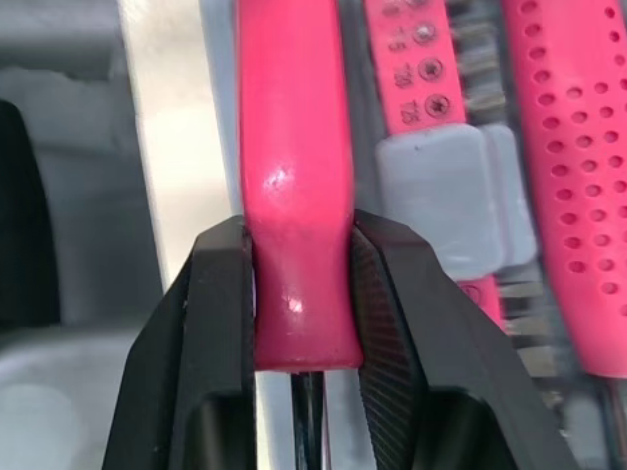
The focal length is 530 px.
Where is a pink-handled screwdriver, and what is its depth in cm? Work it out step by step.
Pixel: (294, 122)
Endpoints: (245, 213), (352, 207)
Size in pixels = √((352 - 245)² + (213 - 207)²) = 107 px
Real size ≈ 1.8 cm
Distance from the camera = focal length · real size / size in pixels = 530 · 1.8 / 107 = 8.9 cm
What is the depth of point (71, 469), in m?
0.22
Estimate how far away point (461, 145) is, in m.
0.10
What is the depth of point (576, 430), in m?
0.10
